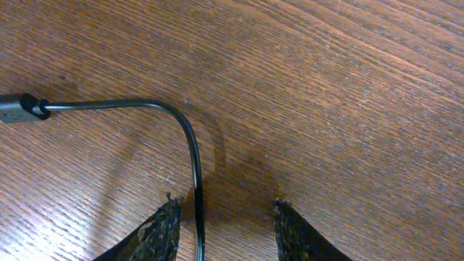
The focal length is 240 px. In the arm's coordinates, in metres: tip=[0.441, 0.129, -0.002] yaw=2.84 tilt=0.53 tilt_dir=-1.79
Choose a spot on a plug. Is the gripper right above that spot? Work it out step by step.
Plug: pixel (22, 107)
Spot straight below the gripper: (231, 209)
Gap right in the picture ≈ -0.088 m
Gap up in the picture ≈ 0.043 m
Picture right, in the arm's axes = (cos(yaw), sin(yaw)) = (cos(2.84), sin(2.84)) = (-0.955, 0.297)
Picture up, in the arm's axes = (-sin(yaw), cos(yaw)) = (-0.297, -0.955)
Move = gap right * picture right + gap up * picture up = -0.088 * (-0.955, 0.297) + 0.043 * (-0.297, -0.955) = (0.071, -0.067) m
New position = tip + move = (0.441, 0.129) + (0.071, -0.067) = (0.512, 0.062) m
Length of the move = sqrt(0.071^2 + (-0.067)^2) = 0.098 m
Lined up (within 0.02 m)? 0.098 >= 0.02, so no
